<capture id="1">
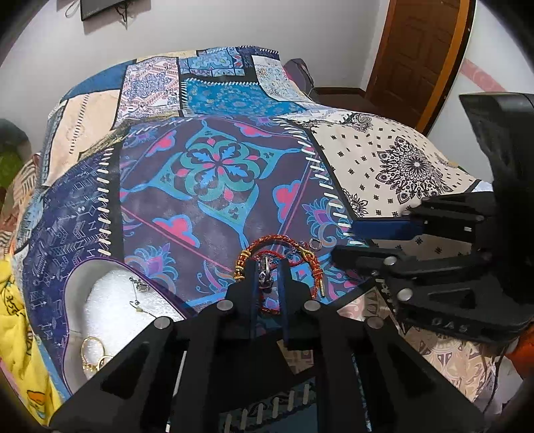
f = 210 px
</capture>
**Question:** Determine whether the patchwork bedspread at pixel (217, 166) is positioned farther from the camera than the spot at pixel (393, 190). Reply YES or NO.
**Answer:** NO

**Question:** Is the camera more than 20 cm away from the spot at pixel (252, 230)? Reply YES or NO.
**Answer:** NO

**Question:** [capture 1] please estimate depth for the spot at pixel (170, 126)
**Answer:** 19 cm

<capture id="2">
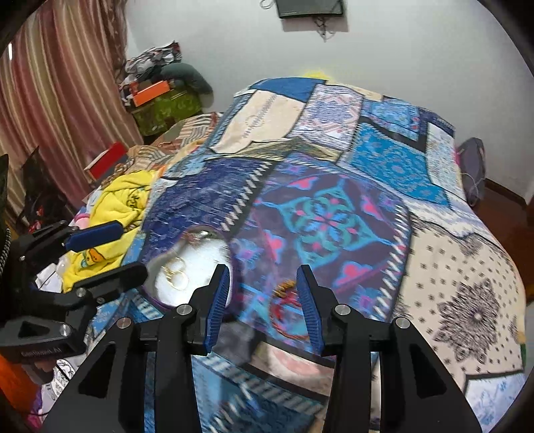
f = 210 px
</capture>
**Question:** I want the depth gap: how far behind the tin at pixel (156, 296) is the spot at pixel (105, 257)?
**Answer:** 21 cm

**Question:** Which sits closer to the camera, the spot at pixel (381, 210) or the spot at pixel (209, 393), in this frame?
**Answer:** the spot at pixel (209, 393)

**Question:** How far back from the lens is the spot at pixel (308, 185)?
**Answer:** 26 cm

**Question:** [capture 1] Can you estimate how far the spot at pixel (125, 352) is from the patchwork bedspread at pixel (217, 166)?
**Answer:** 15 cm

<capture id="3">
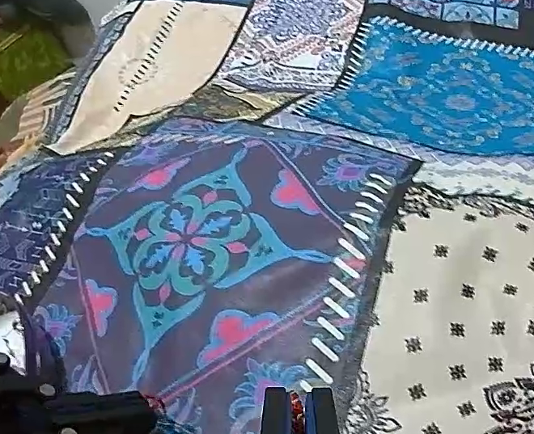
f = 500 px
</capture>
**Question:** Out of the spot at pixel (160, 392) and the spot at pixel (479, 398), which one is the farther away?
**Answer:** the spot at pixel (160, 392)

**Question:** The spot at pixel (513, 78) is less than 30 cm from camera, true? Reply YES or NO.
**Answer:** NO

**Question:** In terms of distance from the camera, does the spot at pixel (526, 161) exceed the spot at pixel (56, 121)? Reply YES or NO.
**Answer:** NO

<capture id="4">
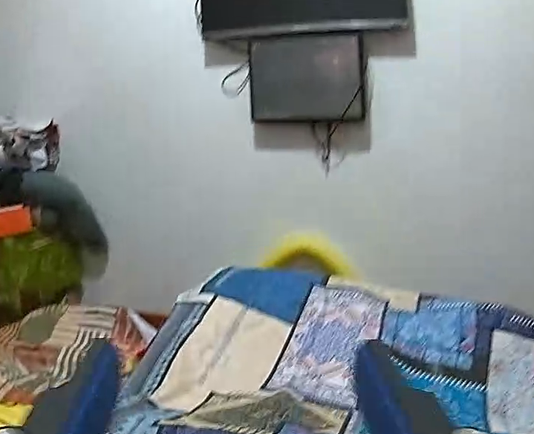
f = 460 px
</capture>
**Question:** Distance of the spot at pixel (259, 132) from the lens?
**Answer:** 166 cm

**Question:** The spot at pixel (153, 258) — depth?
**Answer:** 189 cm

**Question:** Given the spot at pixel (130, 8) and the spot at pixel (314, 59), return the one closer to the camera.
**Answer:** the spot at pixel (314, 59)

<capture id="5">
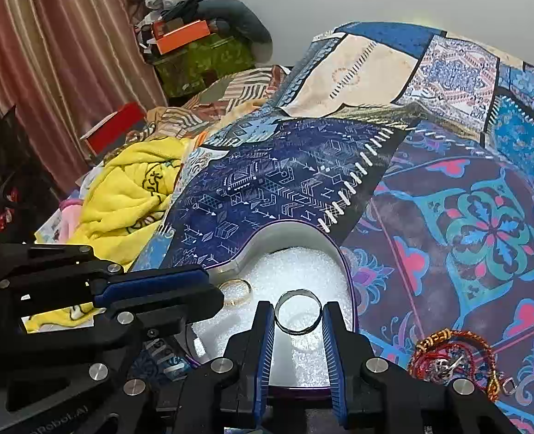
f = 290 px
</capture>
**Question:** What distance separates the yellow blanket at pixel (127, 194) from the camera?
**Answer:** 45 cm

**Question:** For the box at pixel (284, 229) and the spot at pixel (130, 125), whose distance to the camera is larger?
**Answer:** the spot at pixel (130, 125)

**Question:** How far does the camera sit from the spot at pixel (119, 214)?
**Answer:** 43 cm

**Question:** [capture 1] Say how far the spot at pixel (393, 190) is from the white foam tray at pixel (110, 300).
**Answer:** 27 cm

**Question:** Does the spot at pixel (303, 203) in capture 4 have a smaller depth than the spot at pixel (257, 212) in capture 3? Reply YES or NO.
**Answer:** NO

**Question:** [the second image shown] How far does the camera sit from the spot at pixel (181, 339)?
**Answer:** 6 cm

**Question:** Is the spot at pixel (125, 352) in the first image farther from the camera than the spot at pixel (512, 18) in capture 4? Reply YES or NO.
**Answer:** NO

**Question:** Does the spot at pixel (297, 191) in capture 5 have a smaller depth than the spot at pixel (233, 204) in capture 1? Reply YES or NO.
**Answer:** NO

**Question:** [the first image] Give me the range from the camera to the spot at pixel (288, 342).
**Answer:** 7 cm

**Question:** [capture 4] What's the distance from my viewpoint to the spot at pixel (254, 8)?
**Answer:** 149 cm

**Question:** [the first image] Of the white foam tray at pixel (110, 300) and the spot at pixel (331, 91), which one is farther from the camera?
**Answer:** the spot at pixel (331, 91)

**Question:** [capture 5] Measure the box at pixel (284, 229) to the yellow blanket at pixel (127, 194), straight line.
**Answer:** 39 cm

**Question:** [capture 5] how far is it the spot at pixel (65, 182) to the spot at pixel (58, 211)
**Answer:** 77 cm

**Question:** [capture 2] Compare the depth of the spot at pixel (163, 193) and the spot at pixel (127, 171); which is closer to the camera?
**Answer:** the spot at pixel (163, 193)

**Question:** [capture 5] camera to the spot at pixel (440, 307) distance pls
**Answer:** 14 cm

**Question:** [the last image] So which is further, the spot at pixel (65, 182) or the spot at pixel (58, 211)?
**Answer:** the spot at pixel (65, 182)

